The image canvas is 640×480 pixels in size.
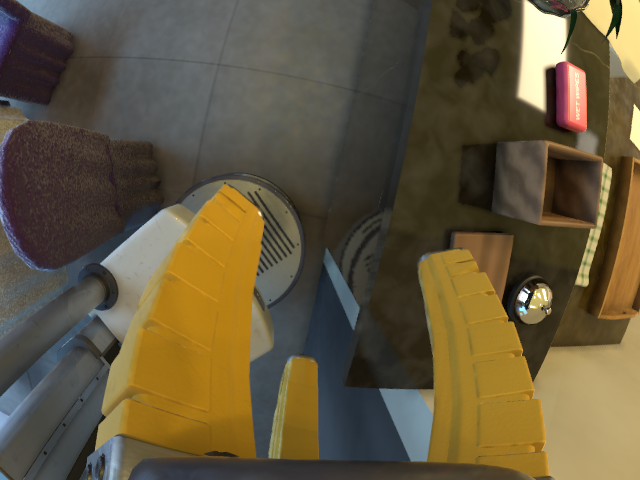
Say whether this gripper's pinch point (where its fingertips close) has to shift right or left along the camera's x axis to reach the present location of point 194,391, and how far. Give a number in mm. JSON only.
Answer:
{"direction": "left", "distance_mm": 23}

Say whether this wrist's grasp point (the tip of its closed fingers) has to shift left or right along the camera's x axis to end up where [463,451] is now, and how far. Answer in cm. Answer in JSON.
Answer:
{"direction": "right", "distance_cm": 2.6}

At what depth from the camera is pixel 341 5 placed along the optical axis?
49.13 inches

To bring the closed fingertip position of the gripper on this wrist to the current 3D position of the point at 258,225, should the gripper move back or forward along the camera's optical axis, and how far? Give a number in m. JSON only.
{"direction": "back", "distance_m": 0.021}

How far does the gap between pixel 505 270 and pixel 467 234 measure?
0.308 ft

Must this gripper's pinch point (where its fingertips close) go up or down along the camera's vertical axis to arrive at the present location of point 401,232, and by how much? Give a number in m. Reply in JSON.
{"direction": "up", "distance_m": 0.032}

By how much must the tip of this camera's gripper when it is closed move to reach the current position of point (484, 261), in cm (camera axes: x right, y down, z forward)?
(22.6, 0.7, 27.8)

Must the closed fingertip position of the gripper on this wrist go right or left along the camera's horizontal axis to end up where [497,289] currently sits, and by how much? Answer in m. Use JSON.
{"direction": "right", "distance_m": 0.259}

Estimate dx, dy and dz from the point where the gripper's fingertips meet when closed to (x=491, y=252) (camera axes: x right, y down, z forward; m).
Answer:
(0.237, -0.005, 0.277)

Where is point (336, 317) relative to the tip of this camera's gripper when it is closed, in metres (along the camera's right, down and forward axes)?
(0.053, 0.240, 0.946)

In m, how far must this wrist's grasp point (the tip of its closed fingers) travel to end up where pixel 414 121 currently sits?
0.32

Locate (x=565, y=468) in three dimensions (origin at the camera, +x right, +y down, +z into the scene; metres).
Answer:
(0.344, 0.320, 0.280)

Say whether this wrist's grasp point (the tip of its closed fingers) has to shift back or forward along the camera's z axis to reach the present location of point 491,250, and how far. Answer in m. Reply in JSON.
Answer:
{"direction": "forward", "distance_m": 0.276}

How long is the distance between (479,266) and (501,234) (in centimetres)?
5.6

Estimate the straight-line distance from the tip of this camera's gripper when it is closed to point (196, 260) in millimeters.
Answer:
73

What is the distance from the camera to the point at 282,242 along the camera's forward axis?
121.9 cm

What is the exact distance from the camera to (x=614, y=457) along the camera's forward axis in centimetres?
27.8

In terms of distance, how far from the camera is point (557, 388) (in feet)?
1.63

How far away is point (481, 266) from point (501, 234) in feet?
0.18

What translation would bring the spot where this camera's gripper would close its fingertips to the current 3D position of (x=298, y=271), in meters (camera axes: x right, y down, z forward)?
(-0.086, 0.100, 1.120)
